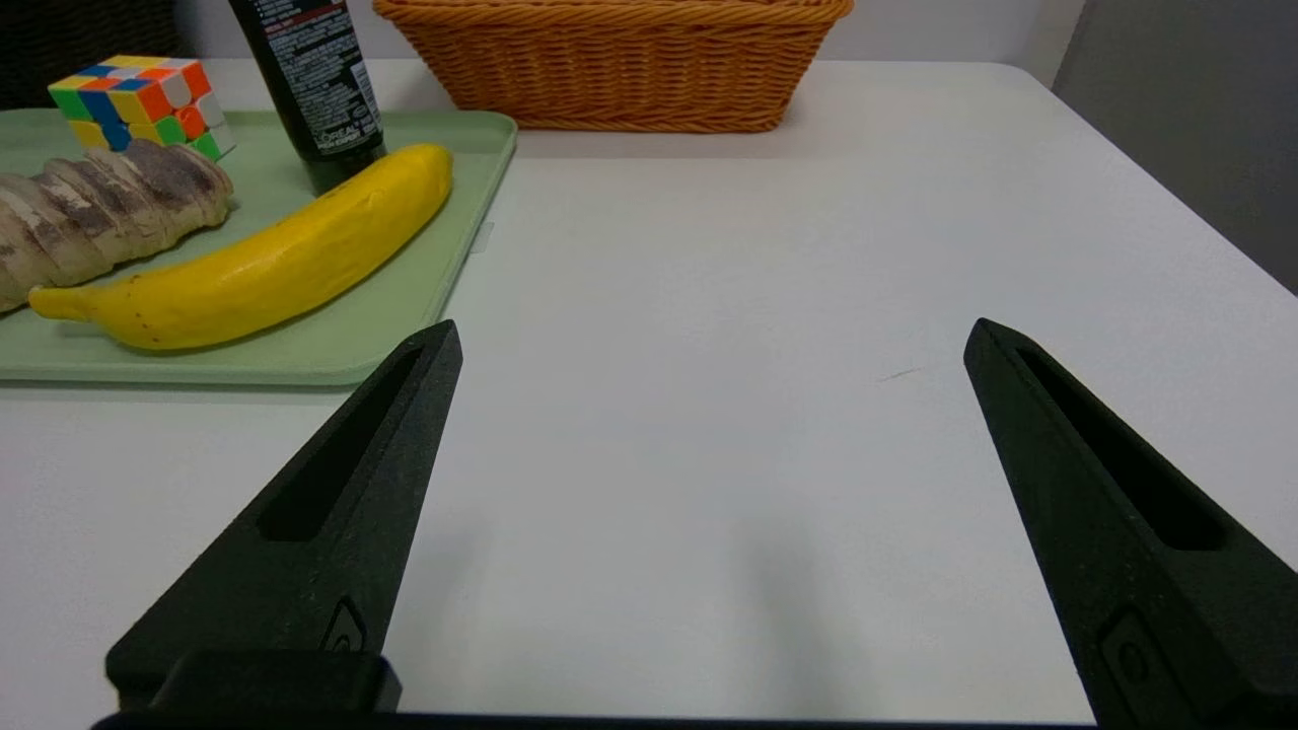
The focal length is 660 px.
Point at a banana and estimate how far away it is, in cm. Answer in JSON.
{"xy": [265, 265], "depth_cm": 26.9}
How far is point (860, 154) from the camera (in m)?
0.424
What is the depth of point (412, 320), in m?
0.291
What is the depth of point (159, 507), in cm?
22.0
